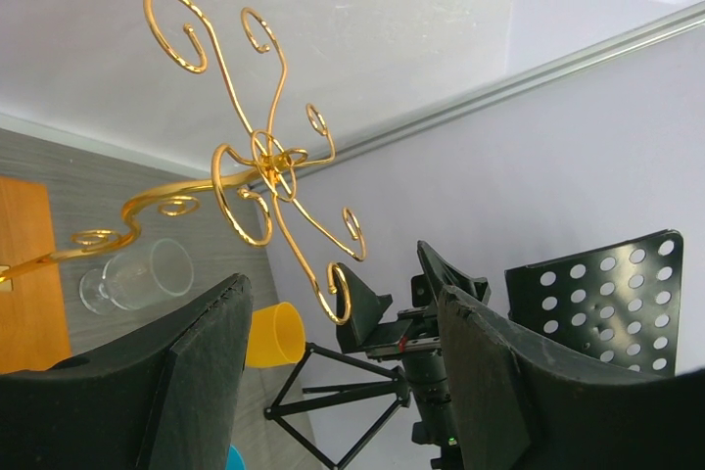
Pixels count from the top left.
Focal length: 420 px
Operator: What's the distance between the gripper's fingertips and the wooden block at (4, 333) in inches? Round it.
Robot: 16 inches
